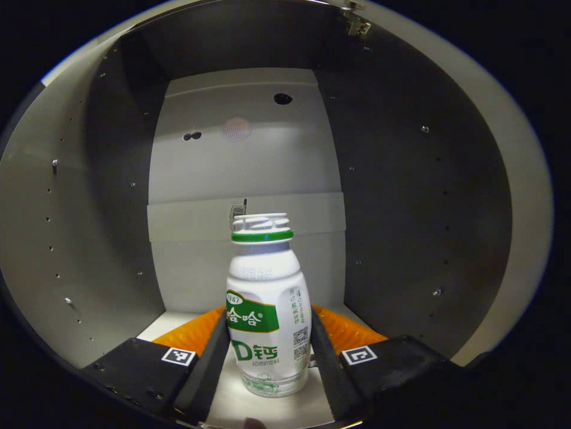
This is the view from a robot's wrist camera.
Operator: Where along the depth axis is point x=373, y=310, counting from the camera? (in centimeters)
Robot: around 22.3 cm
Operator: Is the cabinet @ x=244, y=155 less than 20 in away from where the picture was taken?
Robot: yes
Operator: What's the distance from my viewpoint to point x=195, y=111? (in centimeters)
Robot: around 30.6 cm
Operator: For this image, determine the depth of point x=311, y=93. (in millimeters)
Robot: around 349 mm
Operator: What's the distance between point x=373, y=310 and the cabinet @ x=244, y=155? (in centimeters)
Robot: around 35.3 cm
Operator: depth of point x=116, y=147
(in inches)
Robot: around 7.1 in
